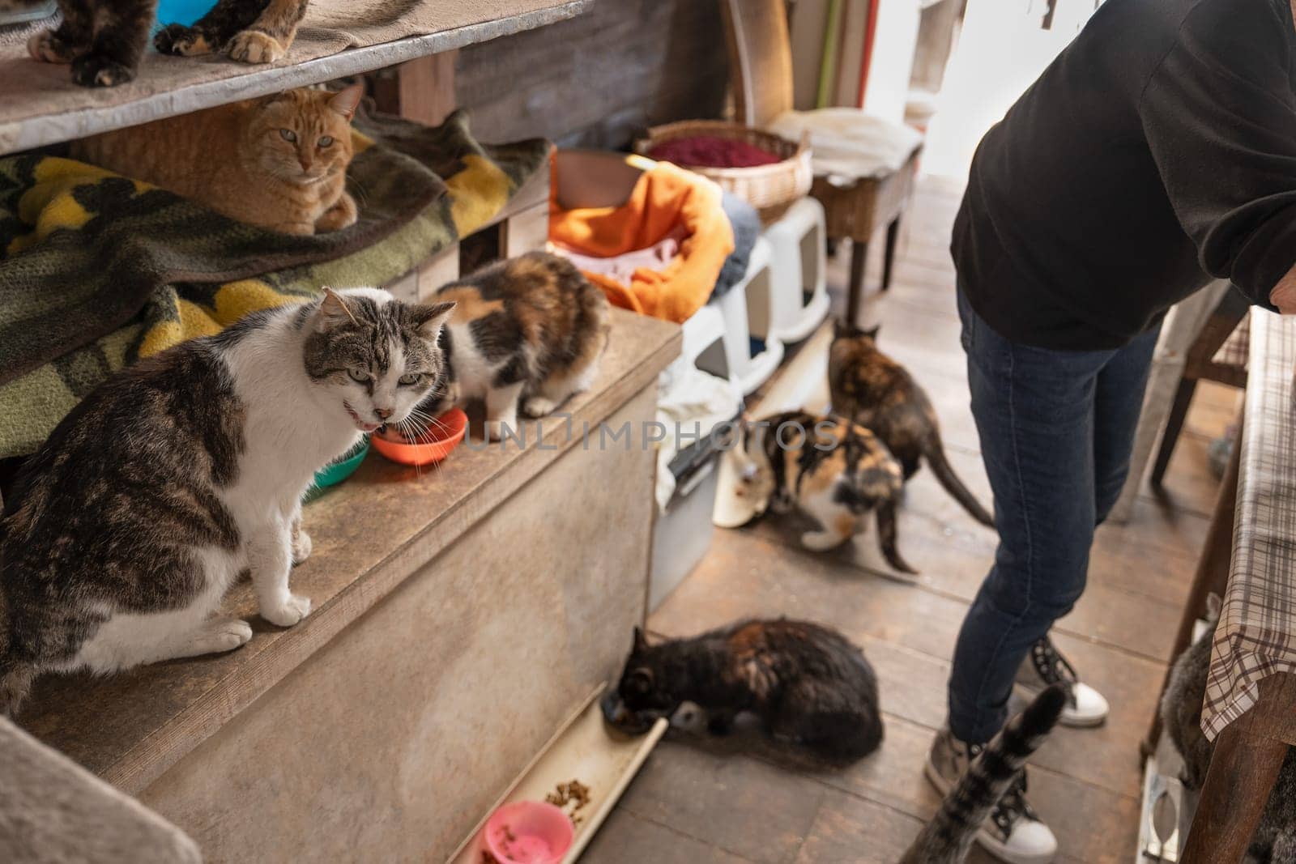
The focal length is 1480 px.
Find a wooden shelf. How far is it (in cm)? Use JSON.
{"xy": [334, 579], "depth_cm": 209.5}
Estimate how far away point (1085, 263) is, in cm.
216.6
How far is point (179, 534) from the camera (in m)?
1.939
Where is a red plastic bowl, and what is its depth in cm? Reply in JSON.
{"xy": [424, 442], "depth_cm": 229.4}
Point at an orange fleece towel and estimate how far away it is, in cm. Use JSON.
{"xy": [648, 229], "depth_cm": 326.0}
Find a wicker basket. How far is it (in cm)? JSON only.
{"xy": [752, 179], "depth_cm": 348.8}
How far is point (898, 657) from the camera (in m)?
3.014
